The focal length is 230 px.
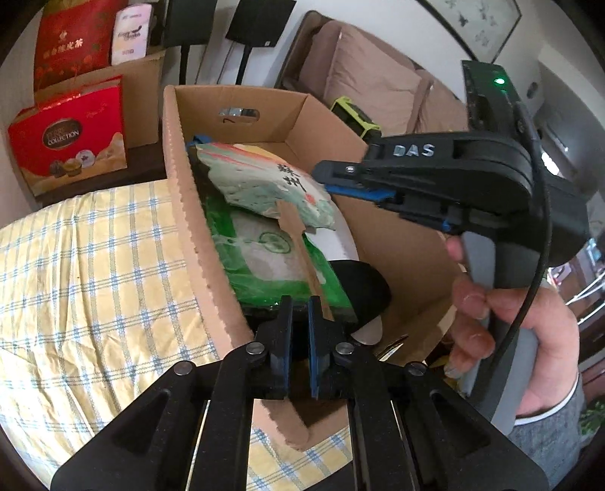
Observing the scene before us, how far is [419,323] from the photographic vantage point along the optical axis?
0.21 m

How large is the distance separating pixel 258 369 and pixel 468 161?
11.0 centimetres

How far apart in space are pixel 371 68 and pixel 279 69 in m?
0.41

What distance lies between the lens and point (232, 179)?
0.23 meters

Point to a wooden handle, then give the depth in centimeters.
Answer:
(303, 249), 20.8 centimeters

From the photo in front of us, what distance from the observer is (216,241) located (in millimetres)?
182

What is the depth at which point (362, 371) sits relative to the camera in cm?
6.4

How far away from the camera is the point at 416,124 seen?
43.40 inches

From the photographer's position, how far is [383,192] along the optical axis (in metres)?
0.15

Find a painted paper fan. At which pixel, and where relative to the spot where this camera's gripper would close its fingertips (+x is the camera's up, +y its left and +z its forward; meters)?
(257, 178), offset (0.111, 0.049, 0.129)

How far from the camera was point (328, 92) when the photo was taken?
734 millimetres

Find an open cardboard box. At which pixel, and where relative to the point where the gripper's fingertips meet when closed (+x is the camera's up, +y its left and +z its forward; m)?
(182, 181), offset (0.078, 0.081, 0.012)

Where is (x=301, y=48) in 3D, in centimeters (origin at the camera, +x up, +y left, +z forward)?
(82.7, -0.3, 73.2)

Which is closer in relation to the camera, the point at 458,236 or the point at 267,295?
the point at 458,236

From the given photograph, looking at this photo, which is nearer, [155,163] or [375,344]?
[375,344]

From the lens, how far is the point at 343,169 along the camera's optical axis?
152 millimetres

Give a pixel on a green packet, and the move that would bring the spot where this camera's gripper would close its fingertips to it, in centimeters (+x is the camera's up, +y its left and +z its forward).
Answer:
[265, 261], offset (2.1, 2.8, 5.9)

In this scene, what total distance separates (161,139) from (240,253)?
24.19 inches

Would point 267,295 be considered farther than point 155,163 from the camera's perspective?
No

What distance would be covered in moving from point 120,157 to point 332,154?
1.699 feet

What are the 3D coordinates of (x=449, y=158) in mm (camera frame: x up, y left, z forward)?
(35, -60, 76)

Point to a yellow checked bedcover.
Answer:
[95, 264]
